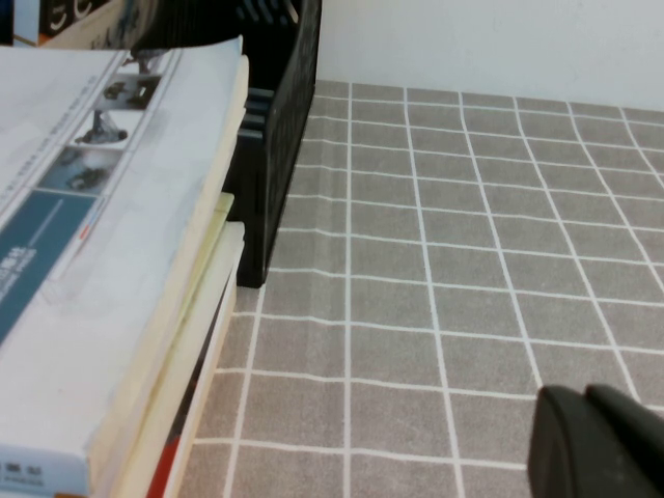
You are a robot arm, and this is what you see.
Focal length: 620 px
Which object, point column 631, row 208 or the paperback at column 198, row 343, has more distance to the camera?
Probably point column 631, row 208.
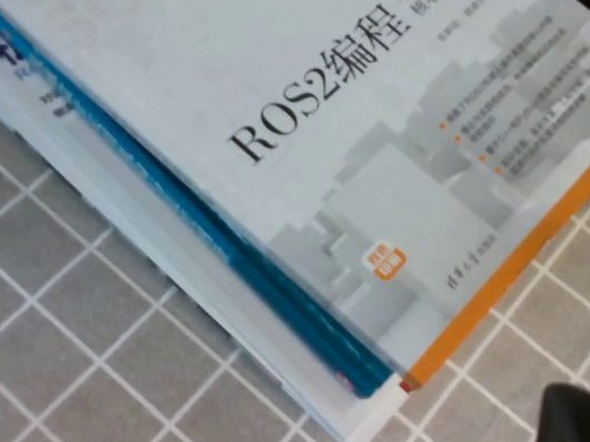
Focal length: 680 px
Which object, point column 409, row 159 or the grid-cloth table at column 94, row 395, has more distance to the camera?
Probably the grid-cloth table at column 94, row 395.
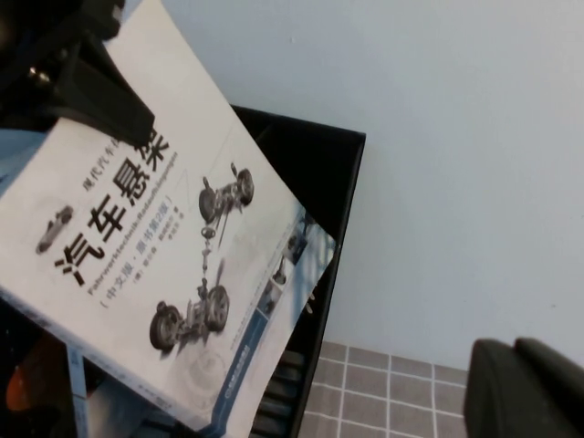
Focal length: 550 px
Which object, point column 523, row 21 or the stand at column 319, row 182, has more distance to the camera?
Probably the stand at column 319, row 182.
